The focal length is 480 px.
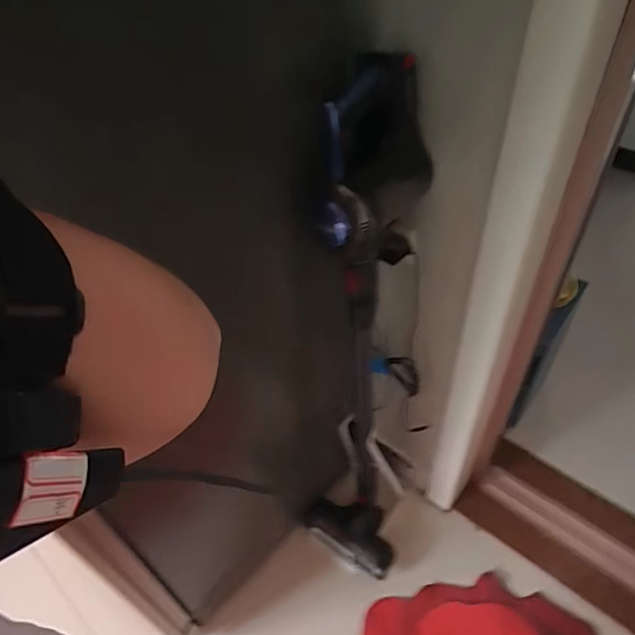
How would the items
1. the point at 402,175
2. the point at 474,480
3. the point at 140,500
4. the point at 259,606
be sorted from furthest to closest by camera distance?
the point at 474,480 > the point at 259,606 > the point at 140,500 > the point at 402,175

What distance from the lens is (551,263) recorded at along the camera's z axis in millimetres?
840

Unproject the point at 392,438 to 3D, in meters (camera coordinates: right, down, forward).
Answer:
(0.189, 0.305, 1.215)

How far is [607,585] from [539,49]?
1244 mm

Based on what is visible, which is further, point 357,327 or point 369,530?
point 369,530

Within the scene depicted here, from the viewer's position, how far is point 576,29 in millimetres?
513

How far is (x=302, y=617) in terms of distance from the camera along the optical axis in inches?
45.53

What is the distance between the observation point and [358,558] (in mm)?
1225

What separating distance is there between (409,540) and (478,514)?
0.21 m

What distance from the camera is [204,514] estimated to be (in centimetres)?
113.2

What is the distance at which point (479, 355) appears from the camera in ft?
3.11

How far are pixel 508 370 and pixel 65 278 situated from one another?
101.7 centimetres

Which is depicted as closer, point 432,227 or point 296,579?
point 432,227

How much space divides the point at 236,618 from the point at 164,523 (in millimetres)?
304

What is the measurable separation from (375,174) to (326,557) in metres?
0.98

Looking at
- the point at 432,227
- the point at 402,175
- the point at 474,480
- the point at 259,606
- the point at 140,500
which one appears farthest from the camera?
the point at 474,480

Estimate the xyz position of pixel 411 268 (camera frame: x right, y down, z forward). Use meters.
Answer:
(0.168, -0.088, 0.864)

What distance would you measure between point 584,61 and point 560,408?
1.23m

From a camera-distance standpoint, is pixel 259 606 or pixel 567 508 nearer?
pixel 259 606

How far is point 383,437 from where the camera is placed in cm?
122.2

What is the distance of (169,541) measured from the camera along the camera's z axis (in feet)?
3.59

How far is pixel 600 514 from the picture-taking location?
134.1 centimetres

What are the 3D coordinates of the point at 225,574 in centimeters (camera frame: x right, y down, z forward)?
(-22.3, 62.3, 117.1)
